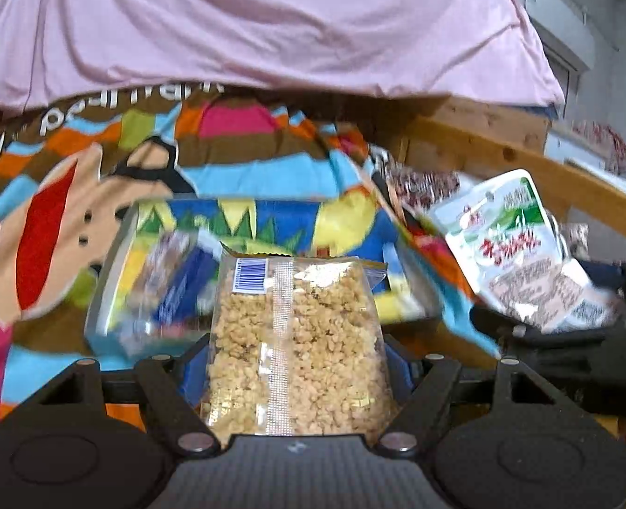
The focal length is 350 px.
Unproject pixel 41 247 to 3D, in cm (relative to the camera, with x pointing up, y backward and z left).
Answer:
(0.9, -32.5, 33.0)

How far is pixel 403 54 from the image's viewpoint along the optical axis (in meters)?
0.659

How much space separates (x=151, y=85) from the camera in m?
0.579

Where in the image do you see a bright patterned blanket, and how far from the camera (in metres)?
(38, 232), 0.327 metres

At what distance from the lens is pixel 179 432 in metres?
0.061

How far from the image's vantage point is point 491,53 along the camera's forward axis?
0.648 metres

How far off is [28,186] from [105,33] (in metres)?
0.460

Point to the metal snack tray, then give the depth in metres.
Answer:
(108, 307), 0.318 metres

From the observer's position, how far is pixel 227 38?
60.7 cm

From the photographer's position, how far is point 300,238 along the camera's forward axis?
485 mm

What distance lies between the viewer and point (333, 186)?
59.2 cm

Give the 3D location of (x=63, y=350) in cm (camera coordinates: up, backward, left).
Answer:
(-9.0, -25.3, 23.4)

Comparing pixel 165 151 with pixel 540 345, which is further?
pixel 165 151

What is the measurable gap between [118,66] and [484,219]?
715 mm

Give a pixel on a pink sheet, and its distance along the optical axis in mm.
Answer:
(248, 17), 597 mm

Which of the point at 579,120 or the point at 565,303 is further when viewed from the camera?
the point at 579,120

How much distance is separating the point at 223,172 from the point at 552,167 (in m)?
0.547

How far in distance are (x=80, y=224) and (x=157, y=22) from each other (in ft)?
1.668

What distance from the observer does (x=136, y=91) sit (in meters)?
0.565

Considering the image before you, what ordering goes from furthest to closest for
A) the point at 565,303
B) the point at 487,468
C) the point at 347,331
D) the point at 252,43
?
the point at 252,43 → the point at 565,303 → the point at 347,331 → the point at 487,468
